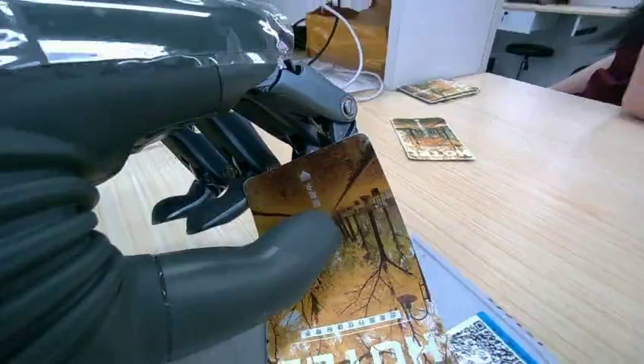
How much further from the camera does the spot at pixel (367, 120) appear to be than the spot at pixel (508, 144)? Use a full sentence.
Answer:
The additional distance from the camera to the spot at pixel (367, 120), beyond the spot at pixel (508, 144), is 4.2 centimetres.
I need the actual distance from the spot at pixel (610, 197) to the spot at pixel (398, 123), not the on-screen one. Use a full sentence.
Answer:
The distance separating the spot at pixel (610, 197) and the spot at pixel (398, 123) is roughly 12.7 centimetres.
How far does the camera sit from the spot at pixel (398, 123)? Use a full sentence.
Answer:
The spot at pixel (398, 123) lies at roughly 23.5 centimetres from the camera.
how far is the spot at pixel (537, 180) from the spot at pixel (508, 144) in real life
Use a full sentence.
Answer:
The Euclidean distance from the spot at pixel (508, 144) to the spot at pixel (537, 180) measures 4.1 centimetres.
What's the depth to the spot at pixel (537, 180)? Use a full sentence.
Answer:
The distance between the lens and the spot at pixel (537, 180) is 16.8 centimetres.
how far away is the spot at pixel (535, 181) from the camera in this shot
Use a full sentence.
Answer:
The spot at pixel (535, 181) is at a depth of 16.8 centimetres.
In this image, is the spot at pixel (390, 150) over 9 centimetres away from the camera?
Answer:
Yes.
